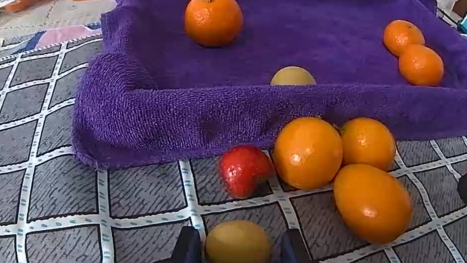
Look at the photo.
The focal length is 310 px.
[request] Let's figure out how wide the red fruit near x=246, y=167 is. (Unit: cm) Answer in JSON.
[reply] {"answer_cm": 2.2}
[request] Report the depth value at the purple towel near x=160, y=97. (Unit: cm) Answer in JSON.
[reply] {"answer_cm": 12.3}
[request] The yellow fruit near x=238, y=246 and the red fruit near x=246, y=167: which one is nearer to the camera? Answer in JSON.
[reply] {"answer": "yellow fruit"}
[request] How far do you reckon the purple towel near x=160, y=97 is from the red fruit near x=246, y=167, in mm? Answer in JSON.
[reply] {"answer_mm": 46}
